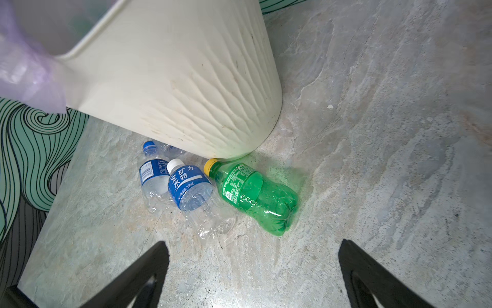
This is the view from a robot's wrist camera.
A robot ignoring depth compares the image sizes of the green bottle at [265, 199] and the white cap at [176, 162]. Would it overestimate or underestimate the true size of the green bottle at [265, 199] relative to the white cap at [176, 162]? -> Overestimate.
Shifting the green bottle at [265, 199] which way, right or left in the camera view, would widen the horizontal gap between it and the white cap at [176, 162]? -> Right.
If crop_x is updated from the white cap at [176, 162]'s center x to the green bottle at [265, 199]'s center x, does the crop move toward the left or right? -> Right.
